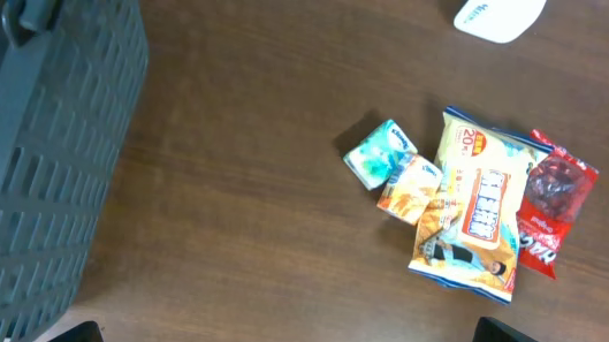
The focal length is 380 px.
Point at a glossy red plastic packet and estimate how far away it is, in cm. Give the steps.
Pixel: (562, 177)
Edges: (519, 262), (566, 150)
Span in pixels = √((566 − 519)² + (262 − 150)²) = 121 px
Real span ≈ 16.0 cm
Distance = focal length × real span ÷ span in pixels = 380 × 16.0 ÷ 121 = 50.2 cm
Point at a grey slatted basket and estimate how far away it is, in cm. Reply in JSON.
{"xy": [2, 275], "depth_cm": 22.4}
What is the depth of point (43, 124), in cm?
21.6
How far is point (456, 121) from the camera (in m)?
0.456
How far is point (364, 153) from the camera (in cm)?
44.9
